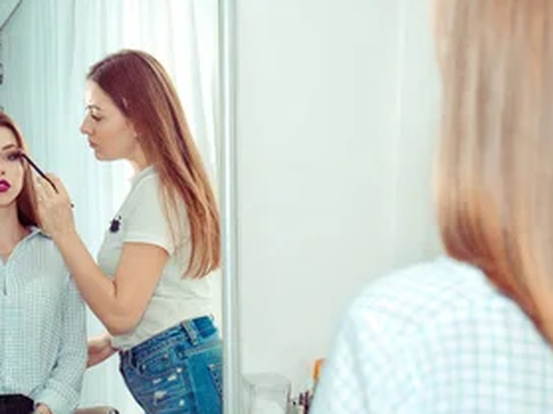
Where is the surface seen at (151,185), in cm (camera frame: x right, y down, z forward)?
(-20, -4, 165)

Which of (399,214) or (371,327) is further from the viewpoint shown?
(399,214)

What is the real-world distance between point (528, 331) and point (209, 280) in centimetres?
107

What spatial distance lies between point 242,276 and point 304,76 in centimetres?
37

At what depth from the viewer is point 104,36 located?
5.31ft

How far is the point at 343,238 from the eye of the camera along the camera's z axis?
1.94 m

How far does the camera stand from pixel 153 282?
166 cm

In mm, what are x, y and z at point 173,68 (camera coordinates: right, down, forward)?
(-167, -224, 1682)

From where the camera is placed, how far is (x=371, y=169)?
1.97 m

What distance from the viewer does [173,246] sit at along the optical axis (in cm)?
168

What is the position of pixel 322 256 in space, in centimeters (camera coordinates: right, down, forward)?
(8, 9, 192)

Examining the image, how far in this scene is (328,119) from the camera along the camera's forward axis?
75.3 inches

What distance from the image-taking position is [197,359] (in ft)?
5.59

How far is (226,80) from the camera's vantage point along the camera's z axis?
1.72 meters

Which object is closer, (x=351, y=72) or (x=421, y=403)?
(x=421, y=403)

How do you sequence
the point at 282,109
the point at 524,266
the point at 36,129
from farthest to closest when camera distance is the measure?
the point at 282,109 → the point at 36,129 → the point at 524,266

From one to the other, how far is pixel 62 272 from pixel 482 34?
40.4 inches

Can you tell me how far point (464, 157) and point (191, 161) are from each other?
1.04 m

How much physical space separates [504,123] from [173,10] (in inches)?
43.1

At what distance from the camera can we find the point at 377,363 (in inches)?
27.5

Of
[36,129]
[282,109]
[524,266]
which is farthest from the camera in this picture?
[282,109]

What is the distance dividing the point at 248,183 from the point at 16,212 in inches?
17.9
